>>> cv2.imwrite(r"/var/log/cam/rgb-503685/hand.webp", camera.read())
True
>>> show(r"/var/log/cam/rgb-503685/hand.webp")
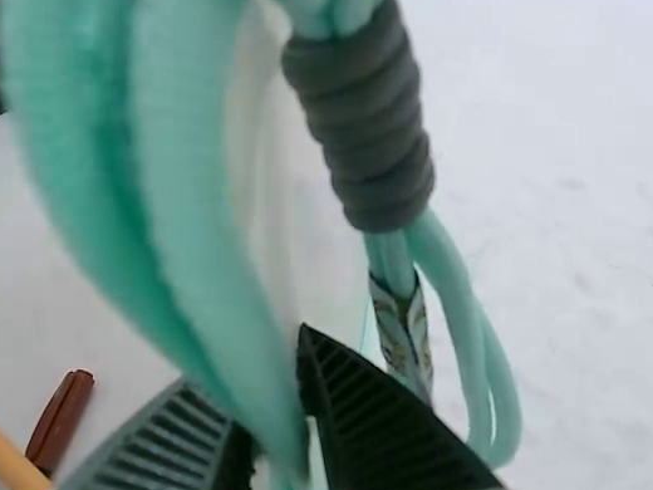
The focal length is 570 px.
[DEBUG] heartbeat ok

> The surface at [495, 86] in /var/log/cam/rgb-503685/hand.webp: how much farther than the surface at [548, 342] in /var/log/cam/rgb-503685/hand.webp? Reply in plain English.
6 centimeters, approximately.
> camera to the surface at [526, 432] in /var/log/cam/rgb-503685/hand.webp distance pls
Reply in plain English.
The depth is 21 centimeters.
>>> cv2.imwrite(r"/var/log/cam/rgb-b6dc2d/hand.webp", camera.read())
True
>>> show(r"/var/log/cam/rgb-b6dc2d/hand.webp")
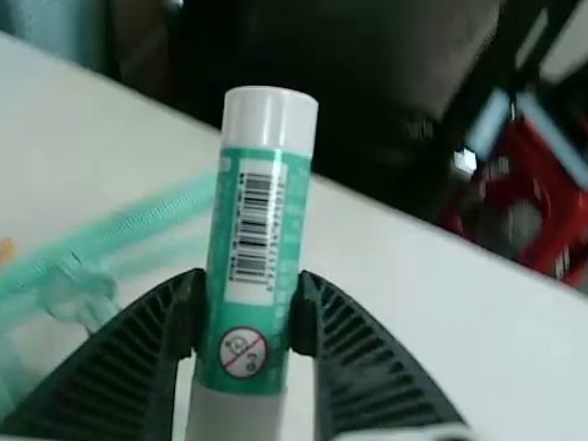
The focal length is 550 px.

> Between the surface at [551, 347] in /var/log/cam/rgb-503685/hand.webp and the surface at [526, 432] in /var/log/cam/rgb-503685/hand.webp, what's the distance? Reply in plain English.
It's about 3 centimeters.
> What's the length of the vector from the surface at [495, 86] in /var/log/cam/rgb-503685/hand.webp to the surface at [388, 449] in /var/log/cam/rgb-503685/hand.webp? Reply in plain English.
My estimate is 23 centimeters.
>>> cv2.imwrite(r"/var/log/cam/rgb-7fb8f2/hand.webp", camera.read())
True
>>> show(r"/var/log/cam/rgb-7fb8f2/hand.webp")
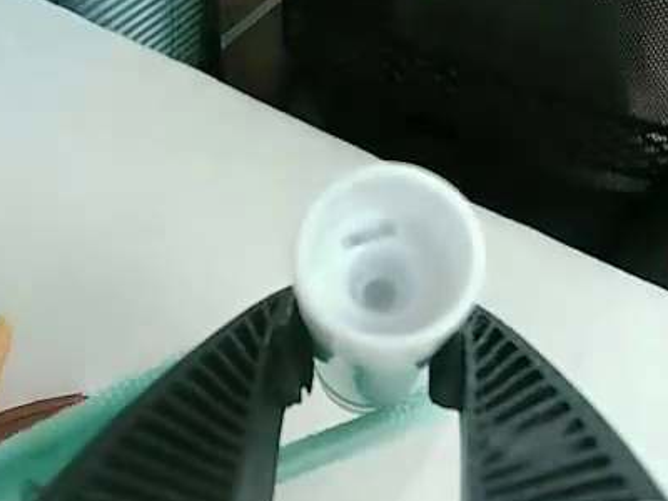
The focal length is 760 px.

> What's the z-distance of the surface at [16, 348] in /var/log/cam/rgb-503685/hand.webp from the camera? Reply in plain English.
The depth is 23 centimeters.
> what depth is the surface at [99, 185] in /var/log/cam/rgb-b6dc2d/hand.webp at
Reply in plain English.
The surface at [99, 185] in /var/log/cam/rgb-b6dc2d/hand.webp sits about 46 centimeters away.
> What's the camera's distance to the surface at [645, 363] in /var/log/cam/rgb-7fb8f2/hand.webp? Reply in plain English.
Around 41 centimeters.
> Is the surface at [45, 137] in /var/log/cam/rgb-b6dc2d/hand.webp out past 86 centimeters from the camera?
no
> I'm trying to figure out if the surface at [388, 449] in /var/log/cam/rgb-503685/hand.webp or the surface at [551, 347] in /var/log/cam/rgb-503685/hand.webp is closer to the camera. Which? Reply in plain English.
Going with the surface at [388, 449] in /var/log/cam/rgb-503685/hand.webp.
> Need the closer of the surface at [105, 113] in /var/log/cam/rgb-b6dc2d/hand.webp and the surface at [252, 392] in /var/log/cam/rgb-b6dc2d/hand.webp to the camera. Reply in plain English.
I'd say the surface at [252, 392] in /var/log/cam/rgb-b6dc2d/hand.webp.
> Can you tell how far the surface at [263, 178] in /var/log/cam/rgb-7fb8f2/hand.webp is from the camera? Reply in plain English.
Around 45 centimeters.
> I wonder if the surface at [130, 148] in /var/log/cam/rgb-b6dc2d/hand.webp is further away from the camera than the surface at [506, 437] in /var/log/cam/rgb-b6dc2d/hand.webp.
yes
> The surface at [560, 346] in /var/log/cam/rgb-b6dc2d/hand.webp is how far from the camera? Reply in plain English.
It's about 47 centimeters away.
